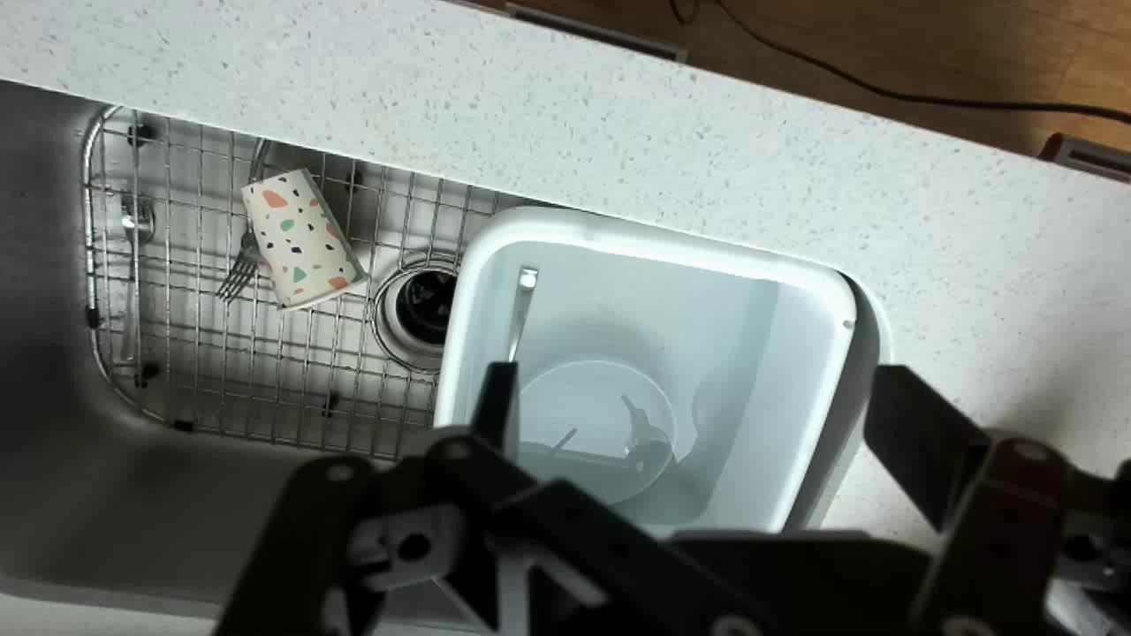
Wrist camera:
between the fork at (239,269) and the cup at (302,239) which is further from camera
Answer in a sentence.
Of the fork at (239,269) and the cup at (302,239), the more distant from the viewpoint is the fork.

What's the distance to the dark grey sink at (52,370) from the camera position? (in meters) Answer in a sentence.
In this image, the depth of the dark grey sink at (52,370) is roughly 0.62 m.

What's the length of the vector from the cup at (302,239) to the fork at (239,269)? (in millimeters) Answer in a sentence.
A string stretched from the cup at (302,239) to the fork at (239,269) would measure 134 mm.

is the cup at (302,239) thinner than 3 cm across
no

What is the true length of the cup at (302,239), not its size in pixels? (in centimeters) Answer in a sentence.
The actual length of the cup at (302,239) is close to 11 cm.

